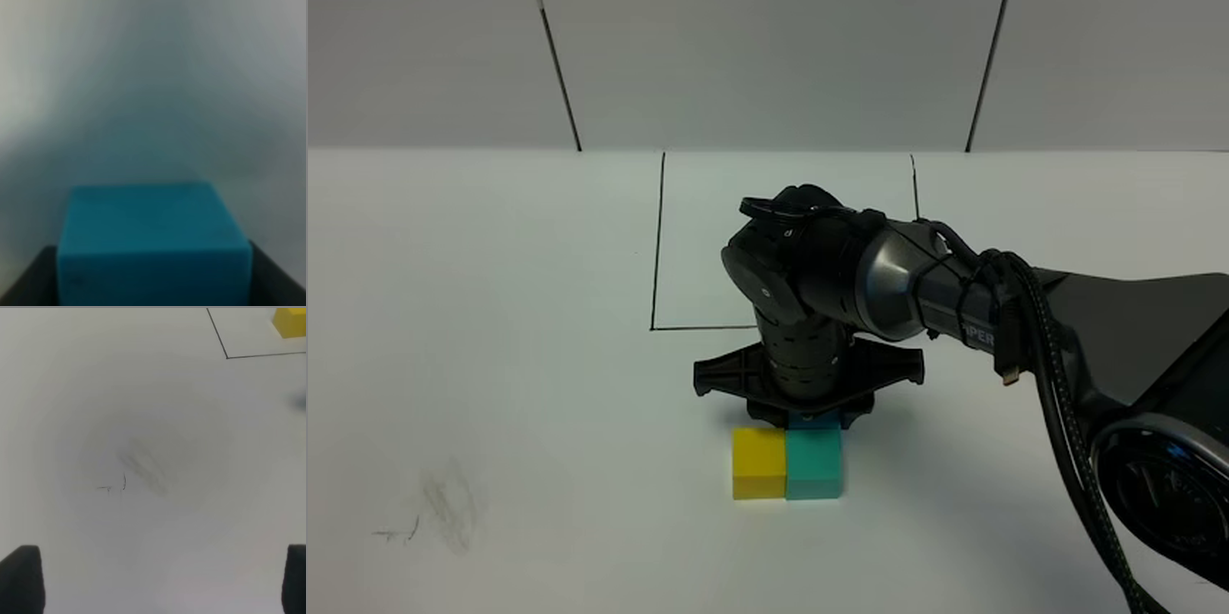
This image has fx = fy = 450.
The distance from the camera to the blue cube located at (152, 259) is 10.3 centimetres.
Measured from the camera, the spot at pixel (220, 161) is 13.3 centimetres away.
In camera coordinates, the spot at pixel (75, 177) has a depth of 13.1 centimetres.
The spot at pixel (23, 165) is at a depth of 12.9 centimetres.
